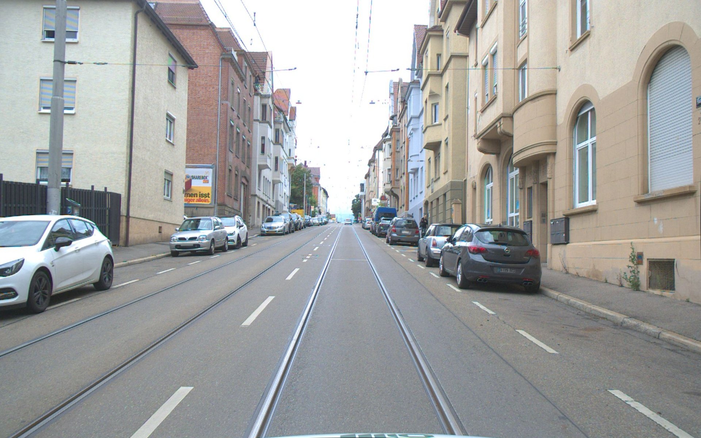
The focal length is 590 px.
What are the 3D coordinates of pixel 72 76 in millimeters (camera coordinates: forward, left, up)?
(23839, 11494, 5366)

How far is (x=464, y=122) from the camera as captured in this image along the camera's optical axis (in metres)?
34.4

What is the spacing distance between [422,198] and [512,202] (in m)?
24.3

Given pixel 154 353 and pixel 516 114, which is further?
pixel 516 114

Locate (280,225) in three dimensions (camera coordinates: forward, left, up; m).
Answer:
(45.32, 5.79, -0.73)

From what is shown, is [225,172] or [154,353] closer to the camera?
[154,353]

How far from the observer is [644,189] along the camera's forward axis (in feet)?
40.4

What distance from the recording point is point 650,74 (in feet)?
40.3

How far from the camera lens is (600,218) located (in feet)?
47.0

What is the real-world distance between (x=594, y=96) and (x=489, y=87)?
25.9 feet

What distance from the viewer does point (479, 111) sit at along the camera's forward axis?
2403 cm

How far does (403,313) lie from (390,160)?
70424 millimetres

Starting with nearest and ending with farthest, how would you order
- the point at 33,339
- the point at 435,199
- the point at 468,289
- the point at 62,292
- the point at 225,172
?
the point at 33,339 < the point at 62,292 < the point at 468,289 < the point at 435,199 < the point at 225,172

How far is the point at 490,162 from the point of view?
25.4m

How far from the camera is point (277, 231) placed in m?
45.2

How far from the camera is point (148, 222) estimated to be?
26.5 meters

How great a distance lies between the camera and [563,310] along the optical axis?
10796mm

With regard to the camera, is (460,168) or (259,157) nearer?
(460,168)

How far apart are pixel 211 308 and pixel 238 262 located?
9.09 meters

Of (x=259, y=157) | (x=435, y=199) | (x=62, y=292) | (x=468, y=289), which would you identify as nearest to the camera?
(x=62, y=292)

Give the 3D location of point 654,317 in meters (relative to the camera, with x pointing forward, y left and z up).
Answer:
(9.26, -4.68, -1.52)

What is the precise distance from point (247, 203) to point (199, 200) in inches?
416

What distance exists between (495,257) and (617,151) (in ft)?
12.4
